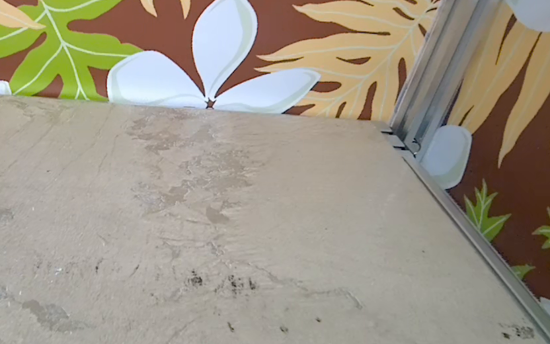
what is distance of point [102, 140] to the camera Around 377 mm.
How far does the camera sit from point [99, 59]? Around 454 mm.
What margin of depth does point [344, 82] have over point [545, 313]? Around 207 mm.
